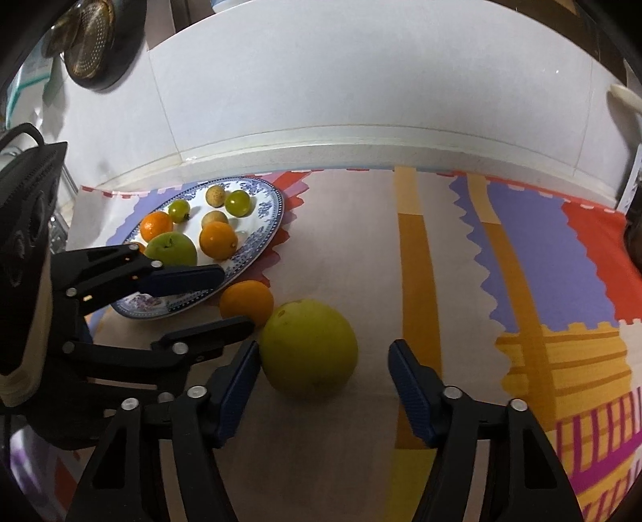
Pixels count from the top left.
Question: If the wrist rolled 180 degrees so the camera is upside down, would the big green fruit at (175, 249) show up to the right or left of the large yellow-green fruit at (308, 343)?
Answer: right

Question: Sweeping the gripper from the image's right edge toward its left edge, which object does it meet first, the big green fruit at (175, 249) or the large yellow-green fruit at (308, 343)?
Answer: the large yellow-green fruit

